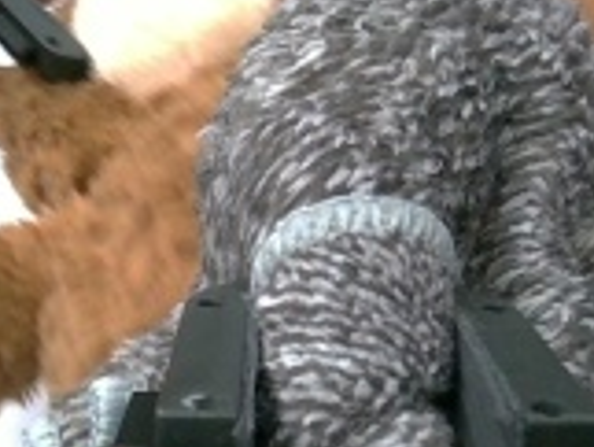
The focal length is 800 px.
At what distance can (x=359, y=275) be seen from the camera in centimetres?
9.3

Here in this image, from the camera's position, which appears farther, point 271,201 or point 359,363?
point 271,201

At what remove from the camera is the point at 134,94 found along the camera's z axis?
240 millimetres

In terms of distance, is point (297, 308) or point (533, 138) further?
point (533, 138)

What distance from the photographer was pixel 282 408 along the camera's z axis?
0.085 m

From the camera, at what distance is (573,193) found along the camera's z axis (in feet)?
0.429

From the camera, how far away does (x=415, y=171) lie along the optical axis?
108mm

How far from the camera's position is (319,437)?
0.082m

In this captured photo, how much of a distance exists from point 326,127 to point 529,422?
5.6 cm

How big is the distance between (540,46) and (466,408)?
0.073 m

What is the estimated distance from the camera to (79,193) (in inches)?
8.82

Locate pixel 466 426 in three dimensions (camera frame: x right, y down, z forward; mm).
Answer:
(18, 22, 85)

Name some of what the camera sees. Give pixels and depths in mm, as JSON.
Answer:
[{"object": "grey knit sweater", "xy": [518, 179], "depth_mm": 124}]

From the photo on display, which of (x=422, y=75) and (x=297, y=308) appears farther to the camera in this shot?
(x=422, y=75)

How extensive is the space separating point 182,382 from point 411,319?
0.029 m

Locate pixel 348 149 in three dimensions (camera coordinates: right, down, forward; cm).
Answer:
(0.7, -1.0, 11.0)

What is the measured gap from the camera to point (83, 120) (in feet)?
0.781
